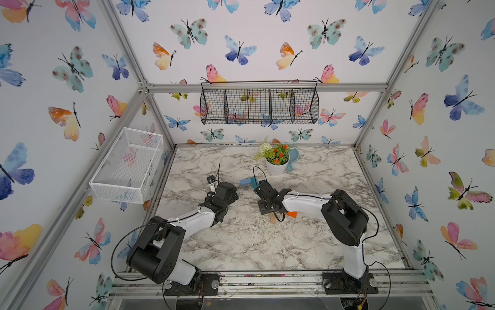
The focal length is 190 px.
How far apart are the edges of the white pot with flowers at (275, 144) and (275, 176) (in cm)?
19.5
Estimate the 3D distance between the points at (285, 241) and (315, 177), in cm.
40.4
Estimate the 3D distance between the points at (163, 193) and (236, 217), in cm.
41.2
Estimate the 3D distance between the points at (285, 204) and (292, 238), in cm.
28.8
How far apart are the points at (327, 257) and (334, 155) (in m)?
0.603
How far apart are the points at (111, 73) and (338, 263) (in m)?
1.203
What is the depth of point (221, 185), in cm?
71.8
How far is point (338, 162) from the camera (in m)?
1.157
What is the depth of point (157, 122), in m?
1.088
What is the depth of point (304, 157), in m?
1.175
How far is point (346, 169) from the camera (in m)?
1.120
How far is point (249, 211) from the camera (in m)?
0.952
